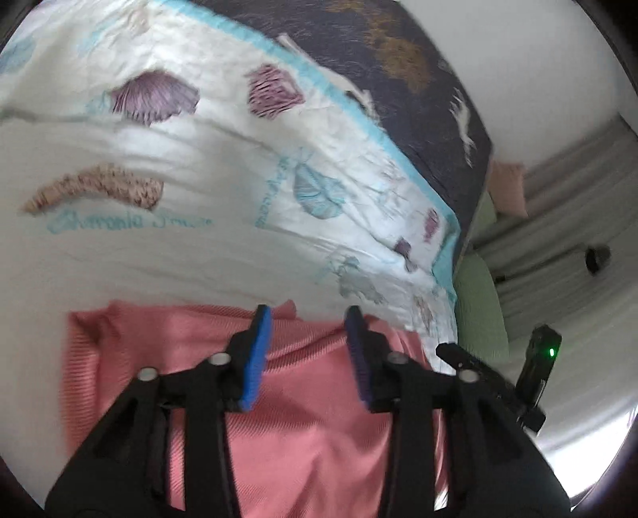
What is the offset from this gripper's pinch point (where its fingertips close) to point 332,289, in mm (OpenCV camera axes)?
(29, 12, 180)

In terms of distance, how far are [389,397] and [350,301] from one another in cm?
25.4

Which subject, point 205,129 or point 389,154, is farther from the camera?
point 389,154

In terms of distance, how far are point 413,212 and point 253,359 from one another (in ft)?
1.972

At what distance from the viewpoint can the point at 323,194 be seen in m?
0.379

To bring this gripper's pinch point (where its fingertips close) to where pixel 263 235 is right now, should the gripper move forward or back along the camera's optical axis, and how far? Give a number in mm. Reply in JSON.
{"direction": "forward", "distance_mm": 167}

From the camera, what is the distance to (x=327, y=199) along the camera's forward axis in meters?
0.384

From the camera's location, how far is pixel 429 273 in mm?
688

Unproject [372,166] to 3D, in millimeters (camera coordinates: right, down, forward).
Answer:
(127, -176, 461)

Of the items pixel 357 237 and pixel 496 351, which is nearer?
pixel 357 237

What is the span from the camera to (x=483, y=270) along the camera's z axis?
1001mm

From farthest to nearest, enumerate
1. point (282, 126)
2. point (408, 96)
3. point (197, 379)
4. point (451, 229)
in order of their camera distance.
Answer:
point (451, 229)
point (408, 96)
point (282, 126)
point (197, 379)

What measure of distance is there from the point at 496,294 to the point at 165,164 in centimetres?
133.9

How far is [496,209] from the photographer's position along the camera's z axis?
1001 mm

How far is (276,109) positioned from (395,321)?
0.383m

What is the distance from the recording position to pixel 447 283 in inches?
29.47

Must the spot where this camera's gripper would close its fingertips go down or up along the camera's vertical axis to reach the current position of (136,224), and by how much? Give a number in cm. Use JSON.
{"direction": "up", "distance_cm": 5.9}

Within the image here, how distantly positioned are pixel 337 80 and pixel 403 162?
10.22 inches

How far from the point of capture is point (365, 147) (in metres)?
0.444

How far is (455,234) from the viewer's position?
74.2cm

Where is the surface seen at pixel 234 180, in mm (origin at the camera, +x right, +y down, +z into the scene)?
(-93, -91, 284)

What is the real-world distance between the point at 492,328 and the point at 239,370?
47.77 inches

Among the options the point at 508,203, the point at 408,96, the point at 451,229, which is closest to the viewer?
the point at 408,96

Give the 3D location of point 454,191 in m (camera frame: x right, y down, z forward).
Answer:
(0.511, -0.219, 0.731)

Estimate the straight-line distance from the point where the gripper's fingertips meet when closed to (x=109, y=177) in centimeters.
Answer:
21.1

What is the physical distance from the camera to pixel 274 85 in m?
0.308

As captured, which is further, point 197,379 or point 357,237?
point 357,237
